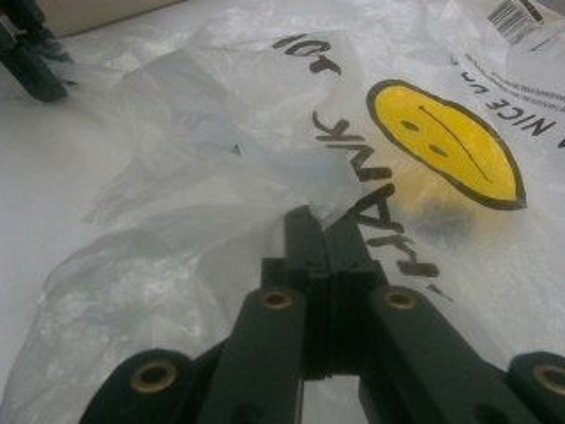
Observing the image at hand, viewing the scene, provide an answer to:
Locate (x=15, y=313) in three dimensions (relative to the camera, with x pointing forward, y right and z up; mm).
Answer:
(185, -131, -50)

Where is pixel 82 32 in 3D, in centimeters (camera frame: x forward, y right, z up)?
(34.0, -17.9, 16.0)

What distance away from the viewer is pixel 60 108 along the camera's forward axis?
276mm

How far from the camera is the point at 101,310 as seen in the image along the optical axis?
0.571 feet

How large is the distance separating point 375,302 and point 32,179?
9.53 inches

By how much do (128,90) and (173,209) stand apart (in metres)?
0.124

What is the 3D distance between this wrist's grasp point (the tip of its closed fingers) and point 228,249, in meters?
0.071

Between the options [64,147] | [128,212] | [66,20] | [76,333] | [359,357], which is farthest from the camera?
[66,20]

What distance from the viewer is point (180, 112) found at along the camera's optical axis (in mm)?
238

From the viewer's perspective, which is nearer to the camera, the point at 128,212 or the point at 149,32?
the point at 128,212

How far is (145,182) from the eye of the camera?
22.1cm

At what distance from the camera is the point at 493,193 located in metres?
0.208

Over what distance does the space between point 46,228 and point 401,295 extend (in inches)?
8.33

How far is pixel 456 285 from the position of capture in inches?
7.30

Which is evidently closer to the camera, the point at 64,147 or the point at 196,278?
the point at 196,278

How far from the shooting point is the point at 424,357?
0.183 ft

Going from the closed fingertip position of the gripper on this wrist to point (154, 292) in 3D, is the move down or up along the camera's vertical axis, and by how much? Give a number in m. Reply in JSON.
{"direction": "down", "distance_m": 0.028}

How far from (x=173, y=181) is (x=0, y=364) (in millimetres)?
117

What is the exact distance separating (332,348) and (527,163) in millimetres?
211

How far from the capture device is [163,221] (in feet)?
0.632

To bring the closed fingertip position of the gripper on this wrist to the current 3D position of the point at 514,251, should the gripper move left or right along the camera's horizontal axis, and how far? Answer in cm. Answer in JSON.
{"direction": "right", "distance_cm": 11.0}

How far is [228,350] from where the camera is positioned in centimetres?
5.9

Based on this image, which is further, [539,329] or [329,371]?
[539,329]

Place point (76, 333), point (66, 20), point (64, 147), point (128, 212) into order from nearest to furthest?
1. point (76, 333)
2. point (128, 212)
3. point (64, 147)
4. point (66, 20)

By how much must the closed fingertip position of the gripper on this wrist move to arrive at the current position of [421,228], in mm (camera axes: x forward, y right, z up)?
(87, 63, 0)

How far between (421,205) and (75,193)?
202 mm

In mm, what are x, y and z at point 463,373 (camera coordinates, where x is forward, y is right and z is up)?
(53, 25, -22)
